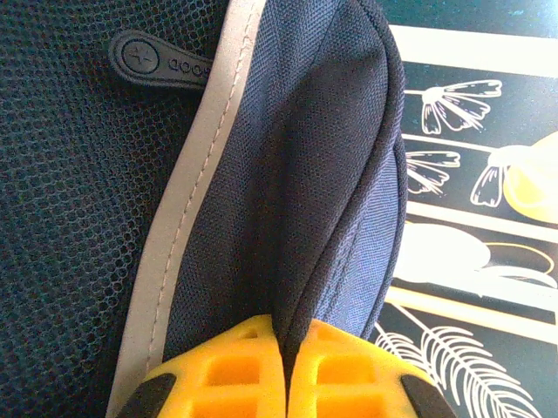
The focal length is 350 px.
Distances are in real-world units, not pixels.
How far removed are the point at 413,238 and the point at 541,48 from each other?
0.489 meters

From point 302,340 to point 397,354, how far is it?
0.840 m

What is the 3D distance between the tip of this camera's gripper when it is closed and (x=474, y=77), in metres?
0.440

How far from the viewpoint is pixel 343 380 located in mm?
72

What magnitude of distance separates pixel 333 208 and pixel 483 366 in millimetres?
897

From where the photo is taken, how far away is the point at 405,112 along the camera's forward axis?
487mm

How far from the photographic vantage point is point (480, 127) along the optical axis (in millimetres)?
471

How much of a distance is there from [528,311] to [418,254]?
0.286m

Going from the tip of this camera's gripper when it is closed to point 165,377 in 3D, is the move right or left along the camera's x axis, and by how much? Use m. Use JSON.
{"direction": "left", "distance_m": 0.022}

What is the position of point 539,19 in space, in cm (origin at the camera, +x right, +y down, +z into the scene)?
(26.0, -19.0, 34.0)

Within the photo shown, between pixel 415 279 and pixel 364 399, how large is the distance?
90.4cm

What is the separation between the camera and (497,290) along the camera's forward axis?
2.742 feet

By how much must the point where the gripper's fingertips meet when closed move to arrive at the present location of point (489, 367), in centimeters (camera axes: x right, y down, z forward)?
(47.8, 32.1, 67.7)

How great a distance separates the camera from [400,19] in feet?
1.231

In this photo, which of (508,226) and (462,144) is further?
(508,226)

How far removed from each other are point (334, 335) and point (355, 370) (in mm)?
11

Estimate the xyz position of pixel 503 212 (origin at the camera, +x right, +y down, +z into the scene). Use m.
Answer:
(0.407, 0.002, 0.616)

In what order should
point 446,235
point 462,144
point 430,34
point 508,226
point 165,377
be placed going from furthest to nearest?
1. point 446,235
2. point 508,226
3. point 462,144
4. point 430,34
5. point 165,377

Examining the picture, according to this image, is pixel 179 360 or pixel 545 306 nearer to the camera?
pixel 179 360

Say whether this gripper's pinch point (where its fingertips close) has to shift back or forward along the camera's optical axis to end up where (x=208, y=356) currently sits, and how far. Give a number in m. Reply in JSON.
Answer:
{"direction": "back", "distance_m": 0.023}

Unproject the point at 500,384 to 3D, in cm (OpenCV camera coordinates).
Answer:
(49.3, 38.3, 75.3)

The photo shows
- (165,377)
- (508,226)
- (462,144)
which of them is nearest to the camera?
(165,377)

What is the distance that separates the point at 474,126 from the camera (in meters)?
0.472

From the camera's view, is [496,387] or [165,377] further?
[496,387]

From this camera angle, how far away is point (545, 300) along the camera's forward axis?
0.809 metres

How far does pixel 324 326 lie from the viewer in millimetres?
83

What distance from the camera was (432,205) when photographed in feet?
2.166
